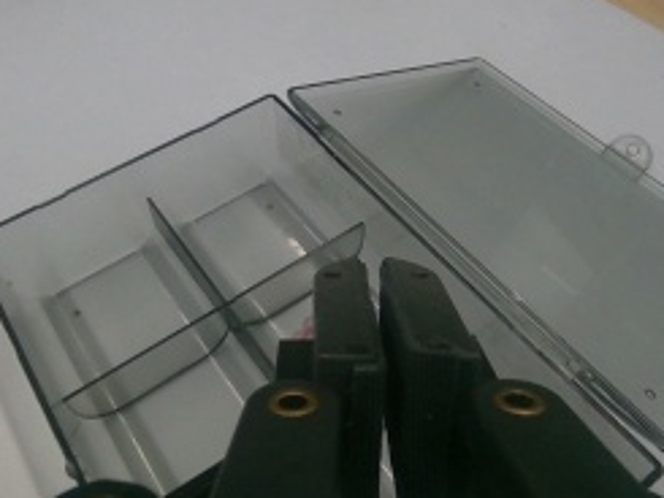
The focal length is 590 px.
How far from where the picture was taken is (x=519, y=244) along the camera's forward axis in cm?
24.8

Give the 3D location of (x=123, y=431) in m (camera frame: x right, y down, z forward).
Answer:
(-0.072, 0.063, 0.198)

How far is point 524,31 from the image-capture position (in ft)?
1.113

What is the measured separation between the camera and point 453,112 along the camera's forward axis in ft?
0.969

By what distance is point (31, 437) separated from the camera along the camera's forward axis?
7.79 inches

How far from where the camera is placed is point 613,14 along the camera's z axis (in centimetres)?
34.7

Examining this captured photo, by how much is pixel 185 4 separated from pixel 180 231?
0.586ft

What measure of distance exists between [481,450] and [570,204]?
21.6cm

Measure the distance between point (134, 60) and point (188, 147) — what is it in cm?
13.1

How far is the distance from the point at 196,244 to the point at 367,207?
0.077m

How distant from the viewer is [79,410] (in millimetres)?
188

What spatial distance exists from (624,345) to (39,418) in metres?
0.214

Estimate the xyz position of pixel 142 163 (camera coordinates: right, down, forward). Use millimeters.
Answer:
(-70, -31, 215)

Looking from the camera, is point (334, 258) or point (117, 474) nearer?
point (117, 474)

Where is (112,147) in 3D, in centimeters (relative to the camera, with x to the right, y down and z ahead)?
(-10.7, -4.9, 28.3)

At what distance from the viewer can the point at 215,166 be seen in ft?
0.787

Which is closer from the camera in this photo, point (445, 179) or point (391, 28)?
point (445, 179)

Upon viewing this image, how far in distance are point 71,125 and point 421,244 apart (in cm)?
19.6

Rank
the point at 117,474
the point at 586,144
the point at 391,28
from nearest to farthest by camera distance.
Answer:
the point at 117,474
the point at 586,144
the point at 391,28

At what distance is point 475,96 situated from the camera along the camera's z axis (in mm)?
302

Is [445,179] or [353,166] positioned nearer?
[353,166]

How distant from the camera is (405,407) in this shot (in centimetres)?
7.6

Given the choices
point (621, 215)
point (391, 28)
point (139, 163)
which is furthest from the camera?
point (391, 28)
